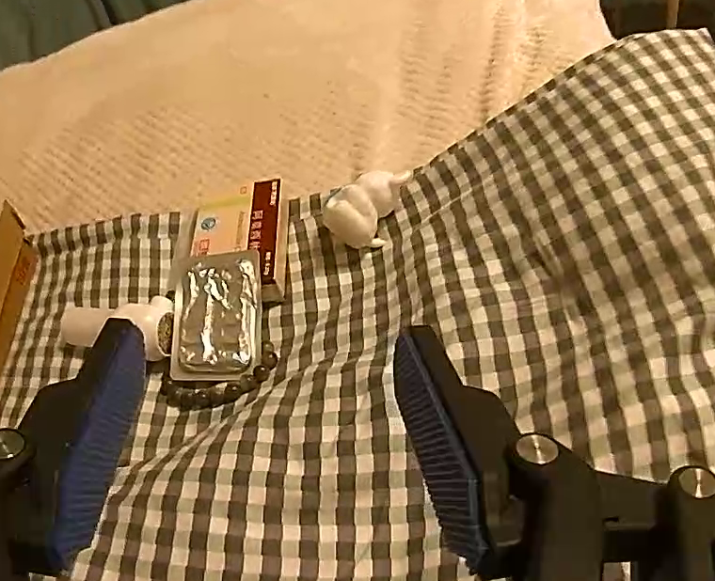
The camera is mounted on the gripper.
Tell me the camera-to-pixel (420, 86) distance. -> 53.1 centimeters
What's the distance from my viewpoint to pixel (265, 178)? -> 50.8 centimeters
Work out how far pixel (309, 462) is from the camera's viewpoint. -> 29.9 centimeters
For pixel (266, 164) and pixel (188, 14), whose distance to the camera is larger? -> Pixel (188, 14)
